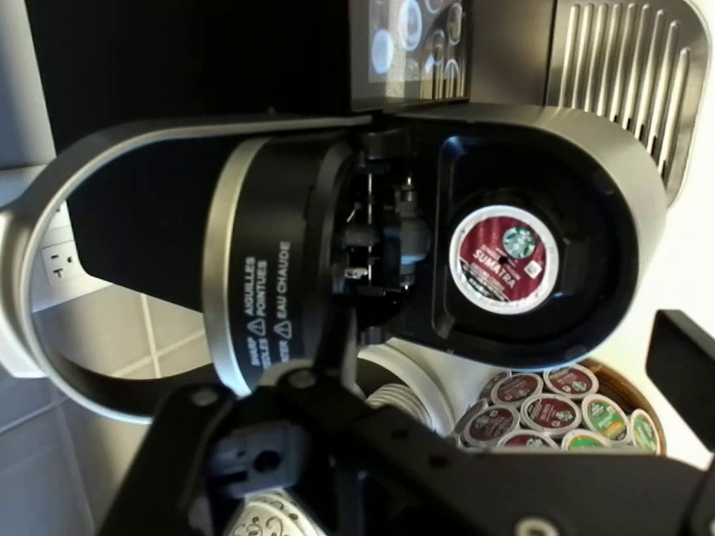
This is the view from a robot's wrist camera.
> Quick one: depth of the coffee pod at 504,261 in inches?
approx. 9.8 in
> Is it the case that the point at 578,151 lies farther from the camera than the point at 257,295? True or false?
true
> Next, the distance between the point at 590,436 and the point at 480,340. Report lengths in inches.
approx. 9.2 in
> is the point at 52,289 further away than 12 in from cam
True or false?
true
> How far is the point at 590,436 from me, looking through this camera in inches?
approx. 17.2 in
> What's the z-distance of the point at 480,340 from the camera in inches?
approx. 10.7 in
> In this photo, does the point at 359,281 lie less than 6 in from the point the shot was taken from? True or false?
false
